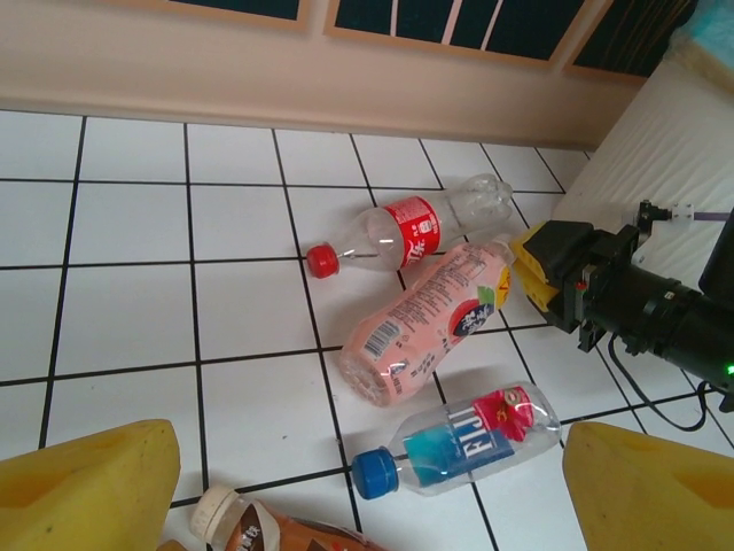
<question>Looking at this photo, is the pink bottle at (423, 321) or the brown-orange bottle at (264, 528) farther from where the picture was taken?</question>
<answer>the pink bottle</answer>
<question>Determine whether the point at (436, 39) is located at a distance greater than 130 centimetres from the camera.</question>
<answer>no</answer>
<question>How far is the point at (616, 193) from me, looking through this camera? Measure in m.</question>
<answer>0.433 metres</answer>
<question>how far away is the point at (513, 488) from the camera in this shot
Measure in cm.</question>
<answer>36.6 centimetres</answer>
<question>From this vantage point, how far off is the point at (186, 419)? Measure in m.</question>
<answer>0.330 metres</answer>
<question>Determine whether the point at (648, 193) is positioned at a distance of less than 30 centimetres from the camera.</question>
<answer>no</answer>
